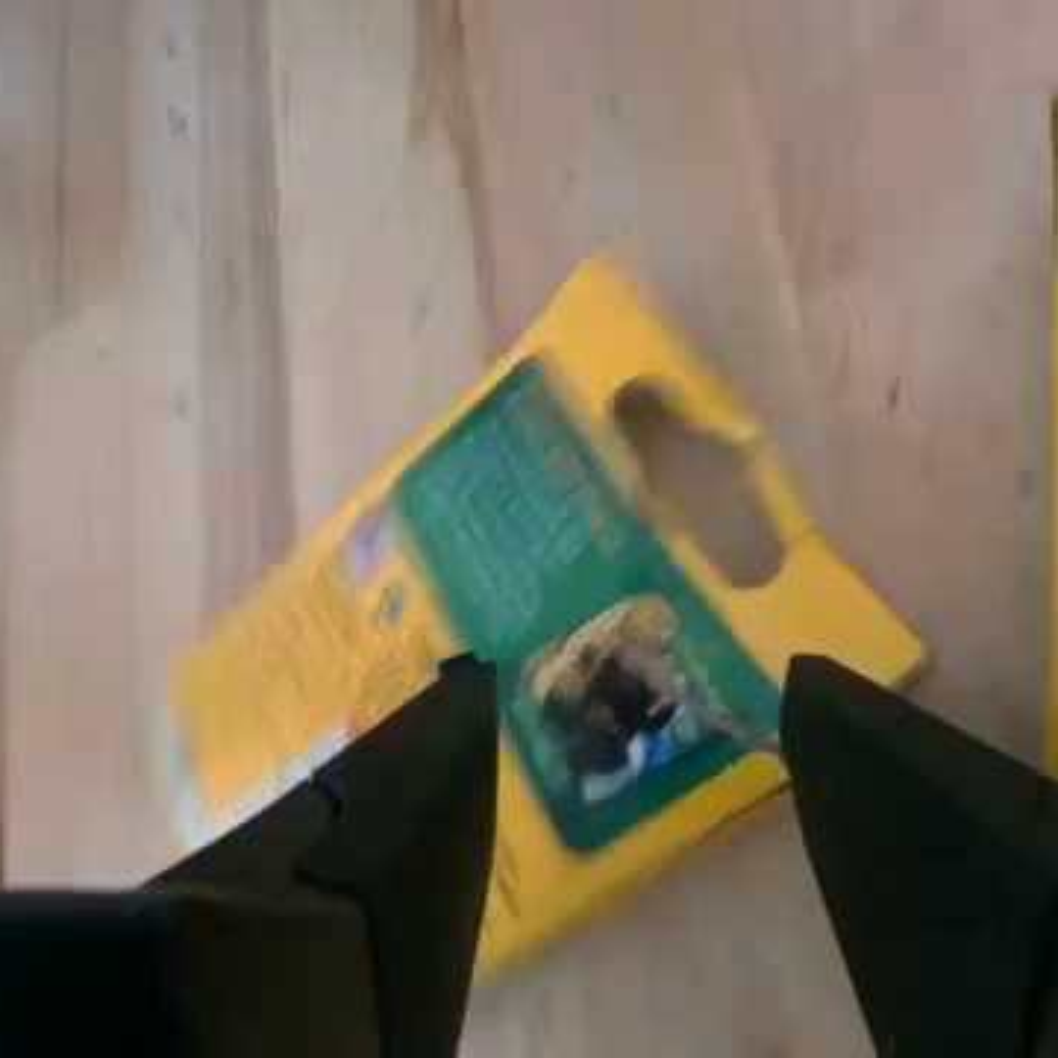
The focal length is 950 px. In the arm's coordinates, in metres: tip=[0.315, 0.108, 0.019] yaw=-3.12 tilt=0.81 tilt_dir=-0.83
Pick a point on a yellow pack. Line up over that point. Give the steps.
Yellow pack: pixel (545, 636)
Where the gripper would land: (678, 699)
Offset right in the picture ≈ -0.019 m
Offset up in the picture ≈ 0.008 m
Picture right, in the arm's axes = (cos(yaw), sin(yaw)) = (cos(-3.12), sin(-3.12)) = (-1.000, -0.022)
Picture up, in the arm's axes = (-sin(yaw), cos(yaw)) = (0.022, -1.000)
Move = offset right · picture right + offset up · picture up = -0.019 · (-1.000, -0.022) + 0.008 · (0.022, -1.000) = (0.019, -0.008) m
Goal = tip + move = (0.315, 0.108) + (0.019, -0.008) = (0.334, 0.100) m
Distance to move = √(0.019² + (-0.008)²) = 0.021 m
Lined up before moving (within 0.02 m)? 0.021 ≥ 0.02, so no
